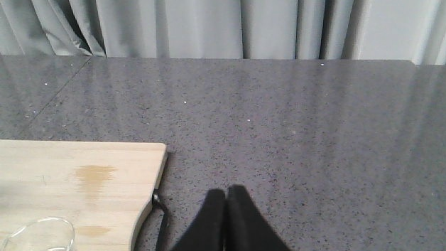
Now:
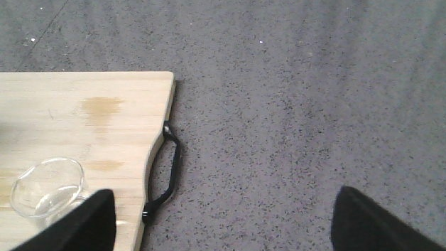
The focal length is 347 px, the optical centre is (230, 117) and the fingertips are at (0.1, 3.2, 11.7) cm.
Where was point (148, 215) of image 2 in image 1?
out of view
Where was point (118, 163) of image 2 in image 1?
[106, 229]
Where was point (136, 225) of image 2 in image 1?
out of view
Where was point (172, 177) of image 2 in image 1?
[158, 245]
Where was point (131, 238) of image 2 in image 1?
out of view
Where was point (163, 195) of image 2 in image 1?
out of view
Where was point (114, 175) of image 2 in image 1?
[101, 240]
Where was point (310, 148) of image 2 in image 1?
[294, 219]
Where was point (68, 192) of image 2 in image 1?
out of view
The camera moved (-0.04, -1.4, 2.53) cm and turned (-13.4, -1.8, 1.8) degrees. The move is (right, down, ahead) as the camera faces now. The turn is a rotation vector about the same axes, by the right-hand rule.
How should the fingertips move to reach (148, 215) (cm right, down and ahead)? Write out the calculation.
In image 1: out of view, so can't triangulate
Depth by eye ≈ 29.1 cm
Right of the camera = (x − centre x) × depth / focal length = (148 − 230) × 29.1 / 347 = -6.9 cm
Down from the camera = (y − centre y) × depth / focal length = (215 − 117) × 29.1 / 347 = 8.2 cm
Offset = (right, down, depth) − fingertips = (-6.9, 8.2, 29.1) − (0.1, 3.2, 11.7) = (-7.0, 5.0, 17.4) cm
Is that point where the fingertips would close? no
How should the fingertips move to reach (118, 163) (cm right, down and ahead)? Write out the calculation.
In image 1: (106, 229)
Lens distortion: small, but the shift is too small to rely on once the turn is undone
Depth by eye ≈ 32.5 cm
Right of the camera = (x − centre x) × depth / focal length = (118 − 230) × 32.5 / 347 = -10.5 cm
Down from the camera = (y − centre y) × depth / focal length = (163 − 117) × 32.5 / 347 = 4.3 cm
Offset = (right, down, depth) − fingertips = (-10.5, 4.3, 32.5) − (0.1, 3.2, 11.7) = (-10.6, 1.1, 20.8) cm
Is that point where the fingertips would close? no
